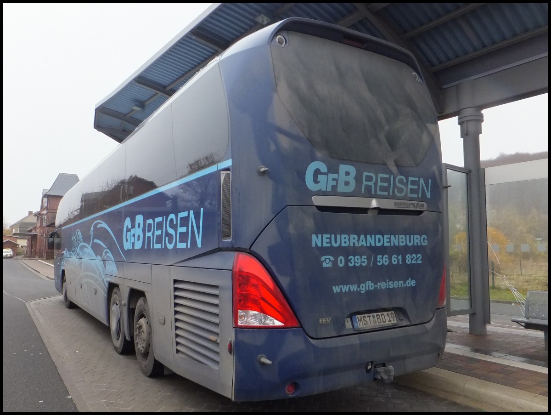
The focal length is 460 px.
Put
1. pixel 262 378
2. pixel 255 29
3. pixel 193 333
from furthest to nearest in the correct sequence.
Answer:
pixel 255 29 > pixel 193 333 > pixel 262 378

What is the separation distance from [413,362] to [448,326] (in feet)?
15.3

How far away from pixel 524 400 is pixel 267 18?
5.89 m

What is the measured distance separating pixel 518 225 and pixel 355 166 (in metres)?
6.91

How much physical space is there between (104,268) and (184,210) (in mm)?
4120

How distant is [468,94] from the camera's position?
7.23m

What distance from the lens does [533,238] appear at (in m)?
9.36

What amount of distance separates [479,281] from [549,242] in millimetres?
1247

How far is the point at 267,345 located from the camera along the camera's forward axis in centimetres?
346

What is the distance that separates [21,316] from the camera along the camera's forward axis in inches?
469

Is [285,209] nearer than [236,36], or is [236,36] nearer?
[285,209]

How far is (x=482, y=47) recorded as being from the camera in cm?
682

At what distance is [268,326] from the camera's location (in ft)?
11.4

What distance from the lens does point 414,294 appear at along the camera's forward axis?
13.9ft

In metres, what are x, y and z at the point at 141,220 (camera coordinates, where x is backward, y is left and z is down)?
(-5.85, 1.72, 0.17)

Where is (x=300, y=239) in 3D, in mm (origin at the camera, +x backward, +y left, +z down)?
(-3613, -198, 250)

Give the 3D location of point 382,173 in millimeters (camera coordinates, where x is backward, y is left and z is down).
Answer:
(-4117, -966, -306)

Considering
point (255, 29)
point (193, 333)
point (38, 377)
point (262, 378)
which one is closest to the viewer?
point (262, 378)

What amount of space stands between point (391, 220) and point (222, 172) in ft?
5.24

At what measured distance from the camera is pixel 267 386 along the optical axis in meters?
3.45

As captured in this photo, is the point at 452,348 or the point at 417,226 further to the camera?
the point at 452,348

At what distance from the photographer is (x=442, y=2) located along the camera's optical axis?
605cm

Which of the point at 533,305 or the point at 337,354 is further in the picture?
the point at 533,305
